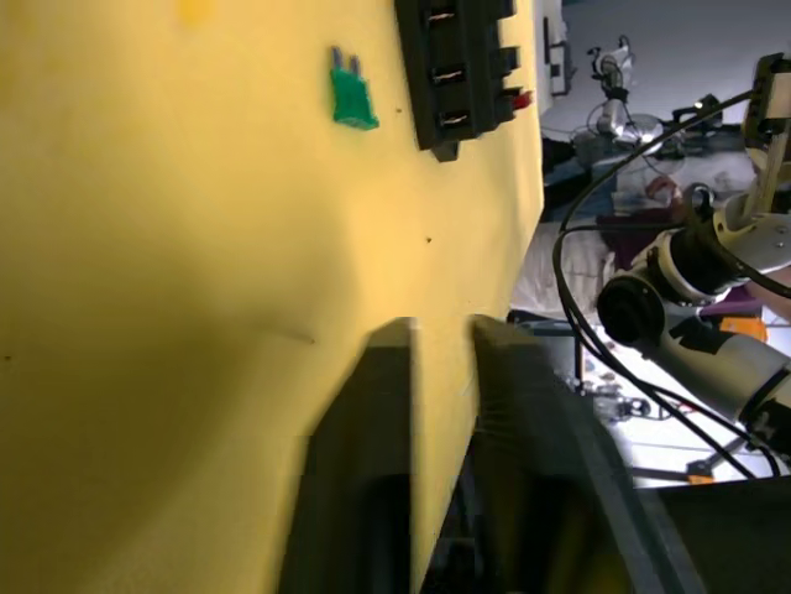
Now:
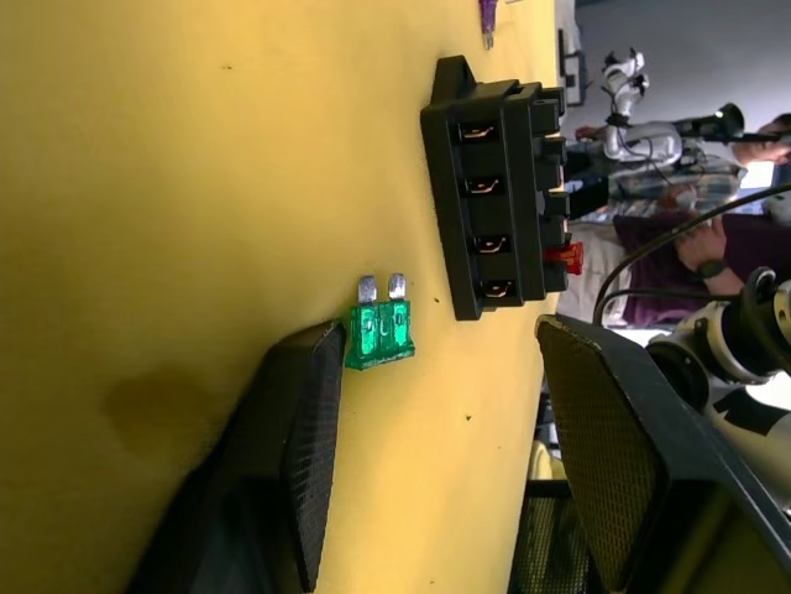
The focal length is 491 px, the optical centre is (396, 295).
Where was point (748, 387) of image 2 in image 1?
[699, 310]
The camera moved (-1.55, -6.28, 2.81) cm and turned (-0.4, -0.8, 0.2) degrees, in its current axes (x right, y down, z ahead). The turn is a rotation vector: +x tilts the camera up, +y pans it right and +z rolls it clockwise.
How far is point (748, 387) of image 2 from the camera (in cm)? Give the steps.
In image 1: (699, 310)
Lens distortion: small
Without the rotation = (699, 310) rotated by (0.4, 0.8, -0.2) degrees = (709, 306)
Parallax in y = 306 − 387 = -81 px
Pixels from centre = 306 − 295 = 11 px
Depth = (focal length × move down − pixels from centre × move ahead) / parallax = (491 × (-6.28) − 11 × 2.81) / (-81) = (-3083.48 − 30.91) / (-81) = -3114.39 / (-81) = 38.4 cm
